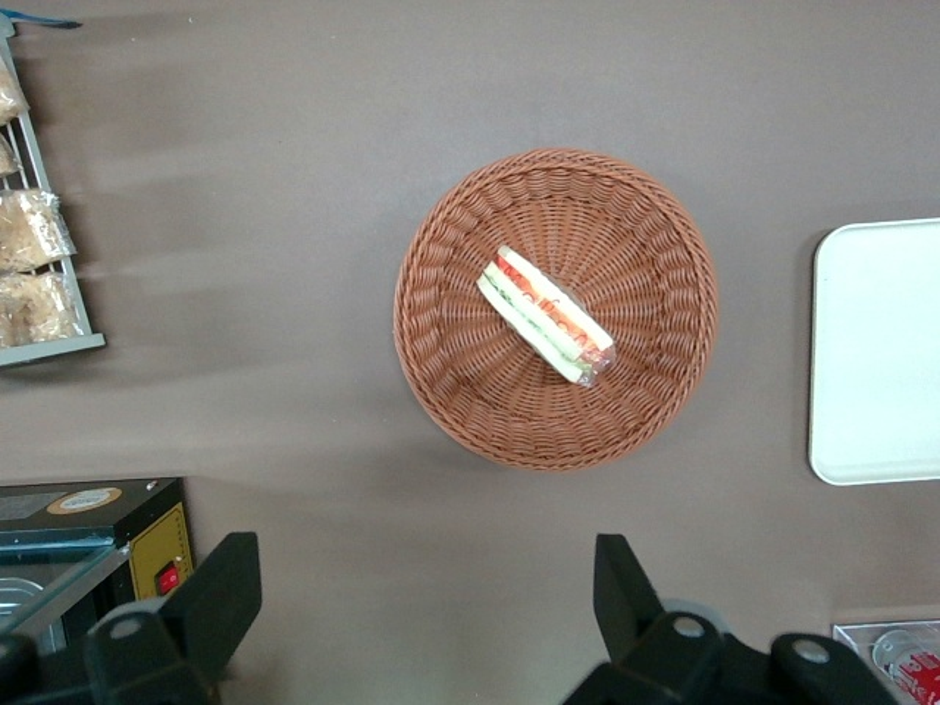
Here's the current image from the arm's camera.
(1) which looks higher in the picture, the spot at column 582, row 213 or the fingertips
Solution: the spot at column 582, row 213
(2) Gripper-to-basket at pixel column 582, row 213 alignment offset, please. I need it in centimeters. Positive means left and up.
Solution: -11.7, +12.6
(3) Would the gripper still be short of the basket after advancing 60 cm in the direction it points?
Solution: no
